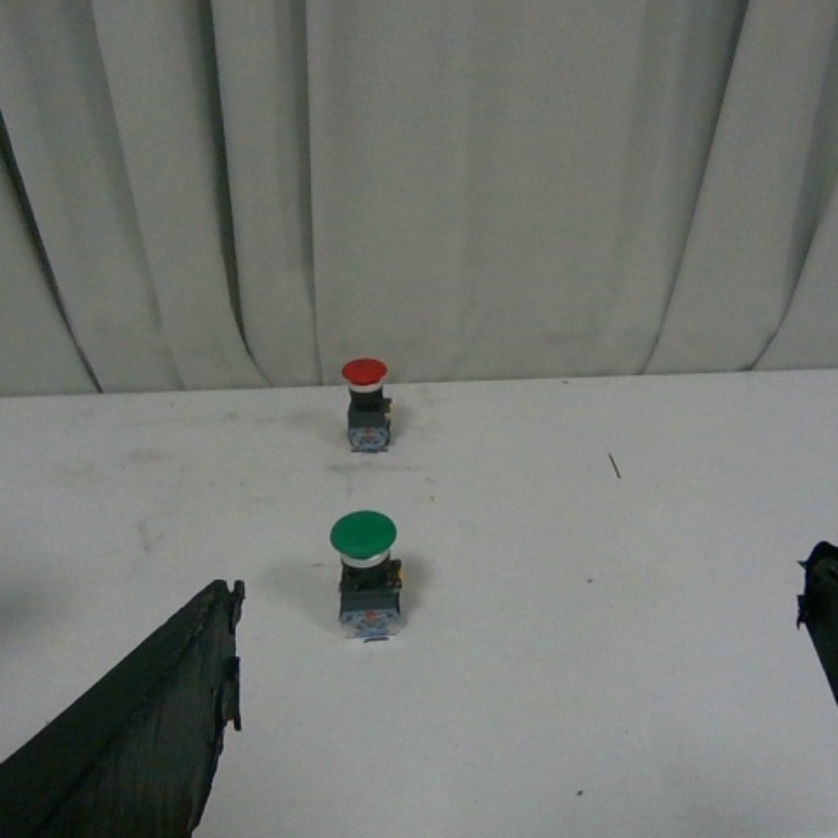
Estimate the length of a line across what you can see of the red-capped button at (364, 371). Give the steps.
Physical span ~ 3.7 cm
Edges: (343, 371), (386, 371)
Apparent span = 386 - 343 = 43 px
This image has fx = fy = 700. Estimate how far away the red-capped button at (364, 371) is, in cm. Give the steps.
Depth = focal length * physical span / apparent span = 700 * 3.7 / 43 = 60.2 cm
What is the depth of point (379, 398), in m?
0.590
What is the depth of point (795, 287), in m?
0.658
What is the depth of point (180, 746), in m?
0.082
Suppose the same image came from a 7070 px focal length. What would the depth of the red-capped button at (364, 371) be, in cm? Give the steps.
Depth = focal length * physical span / apparent span = 7070 * 3.7 / 43 = 608.3 cm
